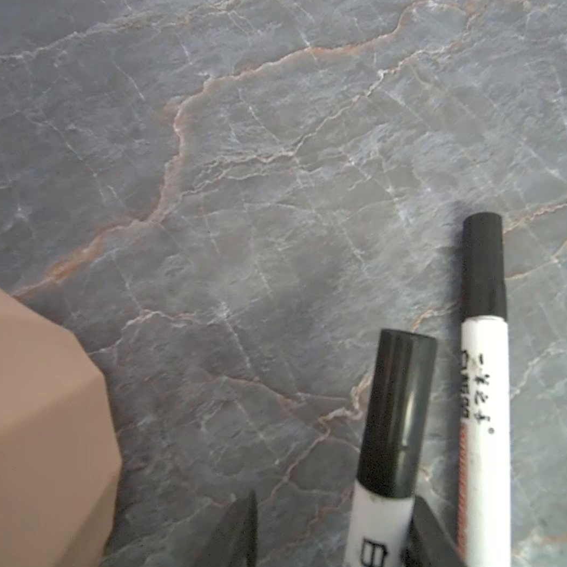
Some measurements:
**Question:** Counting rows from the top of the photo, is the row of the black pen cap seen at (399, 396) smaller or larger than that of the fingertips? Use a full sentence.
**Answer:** The row number is smaller for the black pen cap seen at (399, 396).

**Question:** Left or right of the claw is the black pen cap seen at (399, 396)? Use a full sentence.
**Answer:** Relative to the end effector, the black pen cap seen at (399, 396) falls on the right.

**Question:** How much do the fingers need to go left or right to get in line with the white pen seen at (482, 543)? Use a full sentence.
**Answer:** In the left-right direction, the white pen seen at (482, 543) is displaced from the claw by 1.8 inches to the right.

